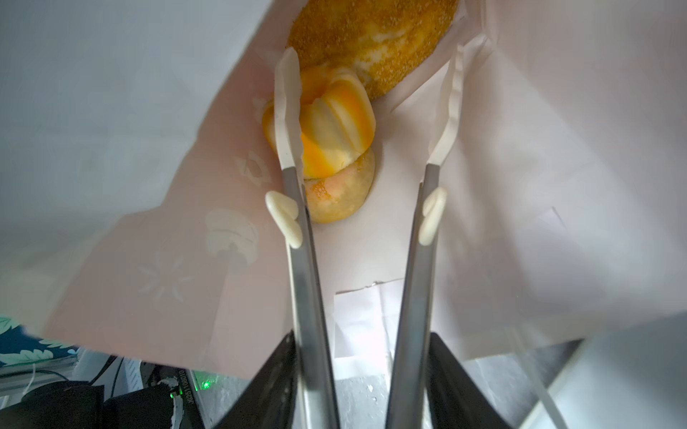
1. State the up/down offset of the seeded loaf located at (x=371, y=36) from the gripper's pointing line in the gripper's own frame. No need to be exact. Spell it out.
up by four inches
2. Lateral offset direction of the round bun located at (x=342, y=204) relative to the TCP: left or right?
left
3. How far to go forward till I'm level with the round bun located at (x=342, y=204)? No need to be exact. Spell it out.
five inches
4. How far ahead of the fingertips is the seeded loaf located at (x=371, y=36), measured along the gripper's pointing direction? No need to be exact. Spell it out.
six inches
